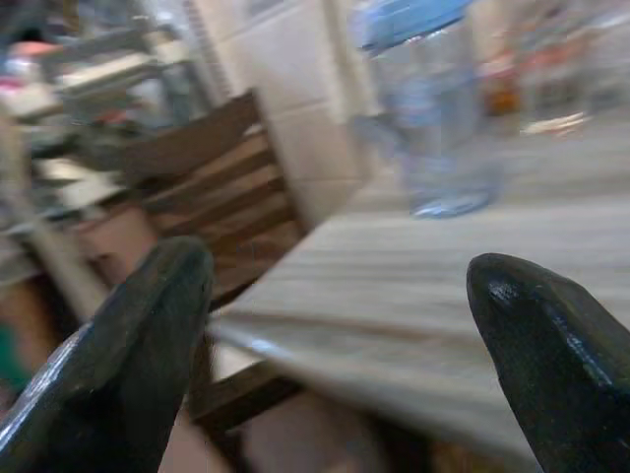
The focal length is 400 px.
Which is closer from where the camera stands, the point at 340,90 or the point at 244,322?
the point at 244,322

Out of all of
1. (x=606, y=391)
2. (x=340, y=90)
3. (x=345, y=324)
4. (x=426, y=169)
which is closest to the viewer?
(x=606, y=391)

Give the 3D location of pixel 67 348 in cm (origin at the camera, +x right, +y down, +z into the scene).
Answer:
(-3.9, 1.7, 6.1)

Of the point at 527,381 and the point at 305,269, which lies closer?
the point at 527,381

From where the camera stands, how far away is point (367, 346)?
216 millimetres

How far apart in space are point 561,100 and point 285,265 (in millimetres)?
321

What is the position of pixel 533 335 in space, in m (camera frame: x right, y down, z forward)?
(0.040, 0.018, 0.074)

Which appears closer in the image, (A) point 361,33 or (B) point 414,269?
(B) point 414,269

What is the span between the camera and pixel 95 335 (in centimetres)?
6.2

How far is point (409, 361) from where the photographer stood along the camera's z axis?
0.198 m

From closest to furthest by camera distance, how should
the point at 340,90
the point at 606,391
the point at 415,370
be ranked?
1. the point at 606,391
2. the point at 415,370
3. the point at 340,90

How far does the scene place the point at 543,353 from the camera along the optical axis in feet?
0.231

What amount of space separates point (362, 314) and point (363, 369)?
0.136 ft

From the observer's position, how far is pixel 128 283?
0.074 meters

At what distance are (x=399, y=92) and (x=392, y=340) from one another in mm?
182

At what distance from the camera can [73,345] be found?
6.1 cm

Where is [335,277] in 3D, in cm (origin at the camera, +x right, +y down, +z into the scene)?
(1.1, 3.0, 28.7)

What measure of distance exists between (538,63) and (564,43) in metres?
0.025

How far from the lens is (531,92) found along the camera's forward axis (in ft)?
1.334

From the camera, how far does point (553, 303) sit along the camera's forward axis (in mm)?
70

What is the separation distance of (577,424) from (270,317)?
0.739 ft

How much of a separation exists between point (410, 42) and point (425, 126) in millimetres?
59

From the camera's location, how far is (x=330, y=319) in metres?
0.248
